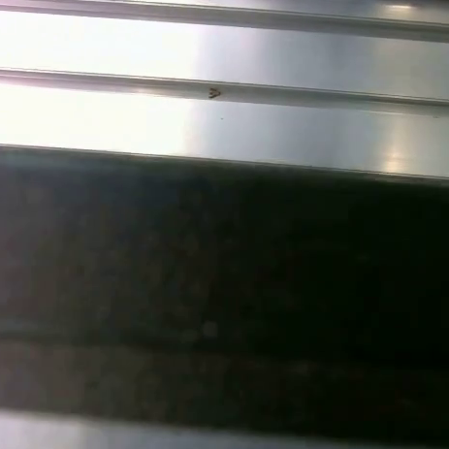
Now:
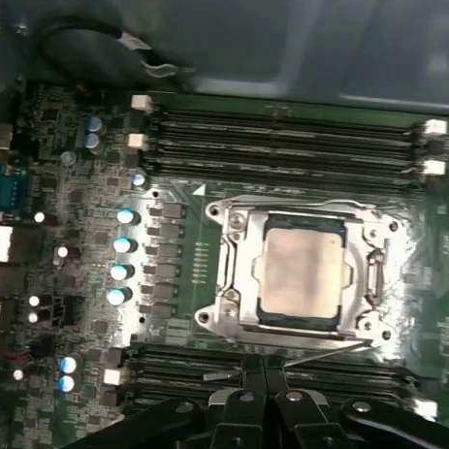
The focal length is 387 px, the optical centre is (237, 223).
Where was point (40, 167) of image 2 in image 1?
out of view
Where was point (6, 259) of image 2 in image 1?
out of view
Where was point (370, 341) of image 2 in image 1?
out of view
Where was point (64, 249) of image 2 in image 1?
out of view
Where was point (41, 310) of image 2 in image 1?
out of view
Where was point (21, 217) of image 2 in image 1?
out of view
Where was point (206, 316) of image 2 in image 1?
out of view
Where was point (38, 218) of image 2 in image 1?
out of view
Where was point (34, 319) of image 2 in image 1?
out of view
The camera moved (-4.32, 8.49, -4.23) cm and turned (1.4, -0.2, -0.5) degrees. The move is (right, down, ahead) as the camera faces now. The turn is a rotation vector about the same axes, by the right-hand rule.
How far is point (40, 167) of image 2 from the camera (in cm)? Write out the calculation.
Same point in image 1: out of view, so can't triangulate
Depth: about 20.7 cm
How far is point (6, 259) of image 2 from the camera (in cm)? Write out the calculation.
Same point in image 1: out of view, so can't triangulate
Depth: about 17.5 cm
